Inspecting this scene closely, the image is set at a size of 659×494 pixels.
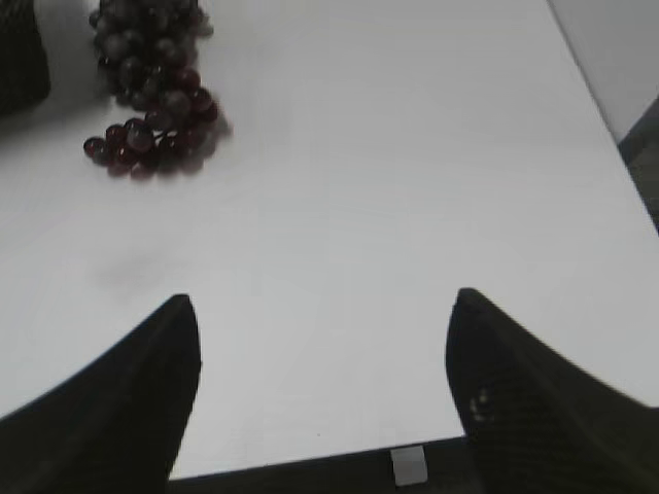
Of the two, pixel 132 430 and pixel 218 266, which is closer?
pixel 132 430

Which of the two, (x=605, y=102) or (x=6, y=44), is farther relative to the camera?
(x=605, y=102)

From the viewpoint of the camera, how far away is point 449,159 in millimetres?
409

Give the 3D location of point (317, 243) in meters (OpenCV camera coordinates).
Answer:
(-0.010, 0.011, 0.372)

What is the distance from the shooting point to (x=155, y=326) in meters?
0.099

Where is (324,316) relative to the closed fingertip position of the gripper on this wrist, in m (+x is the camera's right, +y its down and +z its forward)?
(-0.004, 0.035, 0.223)

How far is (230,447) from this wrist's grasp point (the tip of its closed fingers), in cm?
22.0

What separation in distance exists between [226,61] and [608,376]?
393mm

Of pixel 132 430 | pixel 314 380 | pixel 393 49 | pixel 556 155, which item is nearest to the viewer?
pixel 132 430

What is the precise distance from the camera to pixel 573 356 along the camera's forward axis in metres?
0.330

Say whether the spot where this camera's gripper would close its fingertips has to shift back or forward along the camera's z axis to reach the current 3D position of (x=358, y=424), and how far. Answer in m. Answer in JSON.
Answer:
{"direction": "forward", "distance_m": 0.189}

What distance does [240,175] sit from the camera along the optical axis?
403 millimetres

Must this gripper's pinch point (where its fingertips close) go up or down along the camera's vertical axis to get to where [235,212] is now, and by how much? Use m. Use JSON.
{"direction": "up", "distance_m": 0.038}

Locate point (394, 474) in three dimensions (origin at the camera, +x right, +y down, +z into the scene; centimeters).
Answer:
(3.8, 14.8, 30.5)

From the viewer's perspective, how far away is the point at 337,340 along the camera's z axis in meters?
0.336

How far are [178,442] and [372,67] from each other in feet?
1.334

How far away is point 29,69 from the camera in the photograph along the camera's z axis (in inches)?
15.98

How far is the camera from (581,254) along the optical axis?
0.366 m

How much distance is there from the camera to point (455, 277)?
1.174 ft

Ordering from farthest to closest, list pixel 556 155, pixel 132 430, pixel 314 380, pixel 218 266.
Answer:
1. pixel 556 155
2. pixel 218 266
3. pixel 314 380
4. pixel 132 430

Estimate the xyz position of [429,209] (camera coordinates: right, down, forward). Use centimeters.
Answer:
(7.5, -1.4, 38.6)

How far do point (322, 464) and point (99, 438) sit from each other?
263 millimetres

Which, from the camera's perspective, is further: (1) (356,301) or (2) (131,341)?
(1) (356,301)

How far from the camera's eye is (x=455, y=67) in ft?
1.504

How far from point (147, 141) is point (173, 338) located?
0.983 ft

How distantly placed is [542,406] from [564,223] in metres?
0.335

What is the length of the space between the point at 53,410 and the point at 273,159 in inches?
13.68
